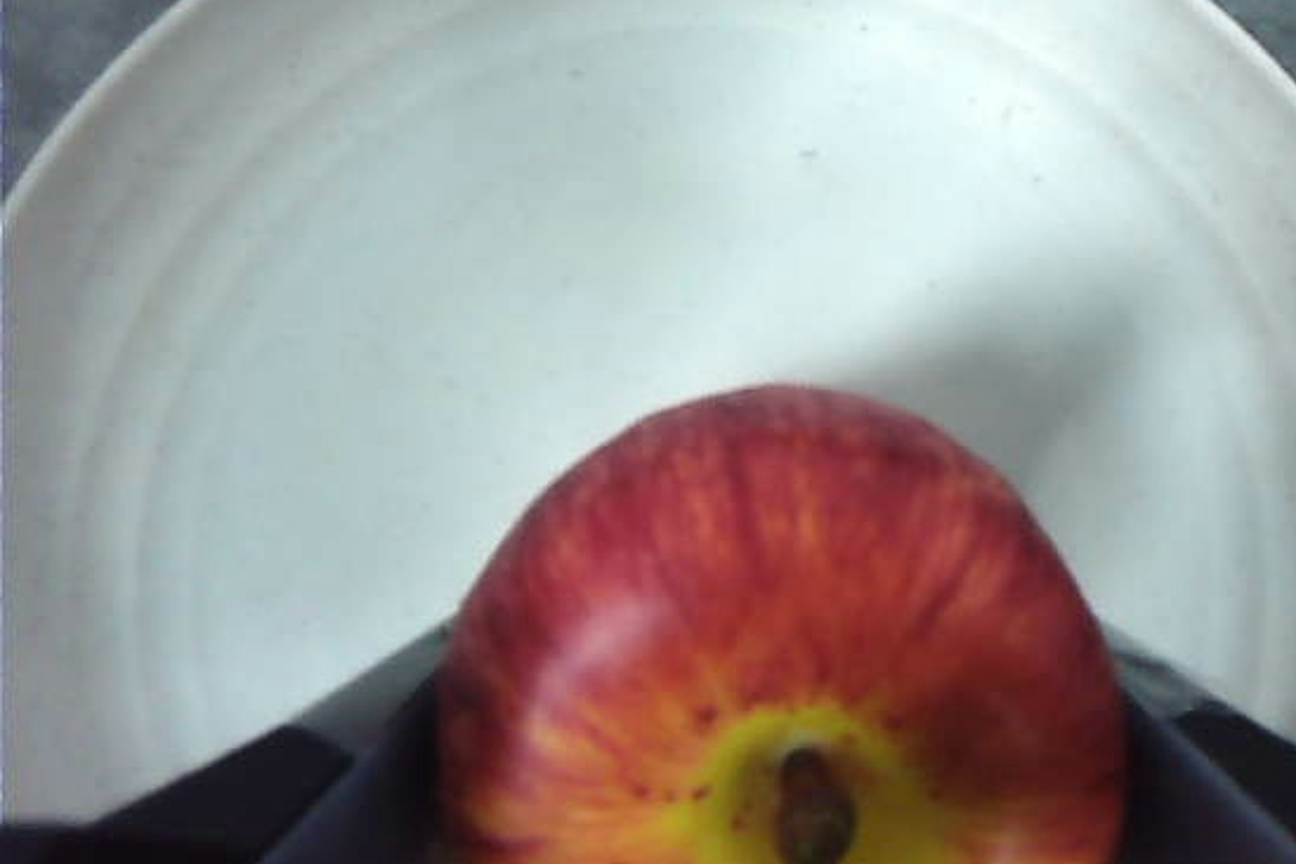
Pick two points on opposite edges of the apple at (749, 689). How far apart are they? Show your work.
Real span ~ 6.2 cm
Edges: (442, 689), (1117, 689)
Span in the image = 1117 - 442 = 675 px
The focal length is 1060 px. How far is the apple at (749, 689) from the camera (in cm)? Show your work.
Distance = focal length * real span / span in the image = 1060 * 6.2 / 675 = 9.7 cm
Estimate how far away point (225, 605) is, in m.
0.160
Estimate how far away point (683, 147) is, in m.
0.171
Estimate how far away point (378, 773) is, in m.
0.095
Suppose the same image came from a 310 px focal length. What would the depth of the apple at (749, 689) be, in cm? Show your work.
Distance = focal length * real span / span in the image = 310 * 6.2 / 675 = 2.8 cm
